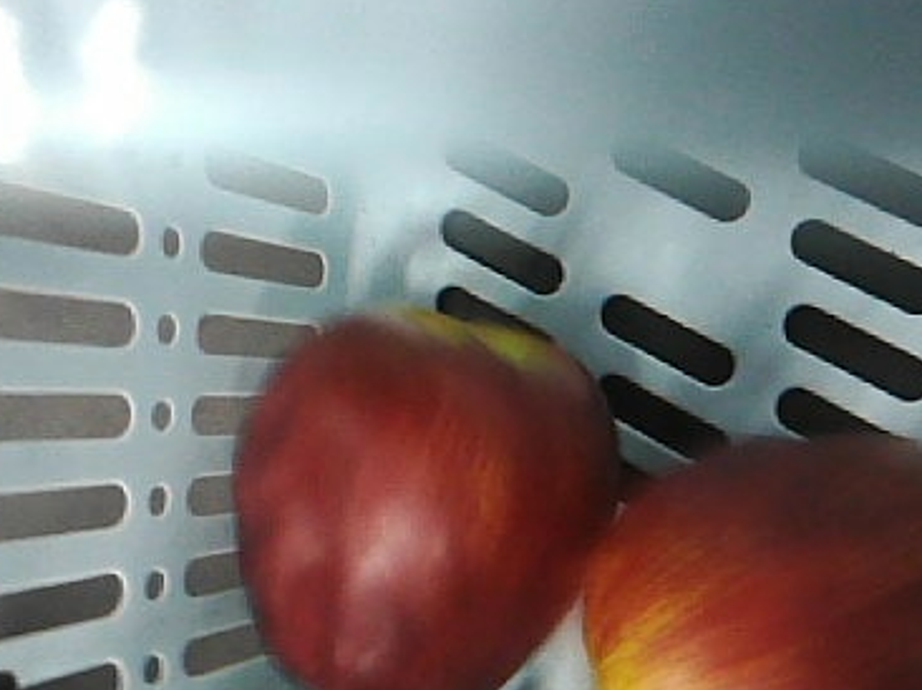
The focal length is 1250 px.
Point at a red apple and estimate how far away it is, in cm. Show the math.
Location: (426, 464)
Edges: (238, 508), (613, 508)
Span in pixels = 613 − 238 = 375 px
Physical span ≈ 7.2 cm
Distance = focal length × physical span / span in pixels = 1250 × 7.2 / 375 = 24.0 cm
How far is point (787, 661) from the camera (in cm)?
21.1
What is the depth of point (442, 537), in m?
0.22
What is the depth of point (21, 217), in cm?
20.3
